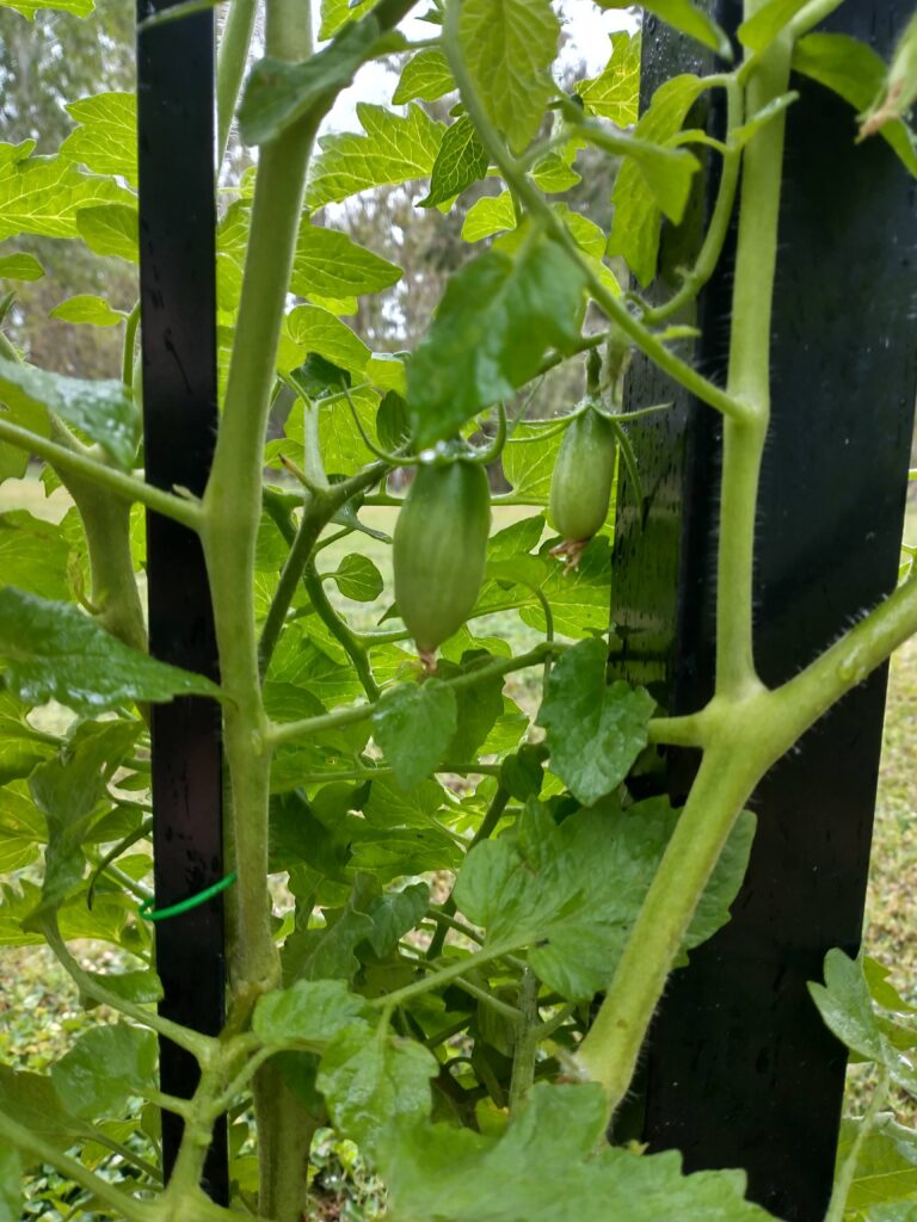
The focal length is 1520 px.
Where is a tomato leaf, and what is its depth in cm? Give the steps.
Pixel: (493, 335)
Opposite edges: (414, 438), (564, 254)
Size in the image = sqrt((564 - 414)**2 + (438 - 254)**2) = 237 px
Actual size ~ 4.6 cm
Distance from the camera = focal length * actual size / size in the image = 1520 * 4.6 / 237 = 29.5 cm
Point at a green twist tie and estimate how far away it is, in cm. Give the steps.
Pixel: (185, 903)
Opposite edges: (142, 917), (235, 880)
Size in the image = sqrt((235 - 142)**2 + (917 - 880)**2) = 100 px
Actual size ~ 2.8 cm
Distance from the camera = focal length * actual size / size in the image = 1520 * 2.8 / 100 = 42.6 cm
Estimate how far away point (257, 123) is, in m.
0.309
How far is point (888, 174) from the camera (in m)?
0.413
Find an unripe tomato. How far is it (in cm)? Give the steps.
Pixel: (442, 551)
Opposite edges: (424, 659), (459, 458)
Size in the image = sqrt((459 - 424)**2 + (659 - 458)**2) = 204 px
Actual size ~ 5.1 cm
Distance from the camera = focal length * actual size / size in the image = 1520 * 5.1 / 204 = 38.0 cm
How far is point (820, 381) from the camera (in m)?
0.422
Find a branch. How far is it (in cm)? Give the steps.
Pixel: (567, 239)
Opposite edges: (443, 30), (732, 418)
Size in the image = sqrt((732 - 443)**2 + (418 - 30)**2) = 484 px
Actual size ~ 10.3 cm
Distance from the camera = focal length * actual size / size in the image = 1520 * 10.3 / 484 = 32.3 cm
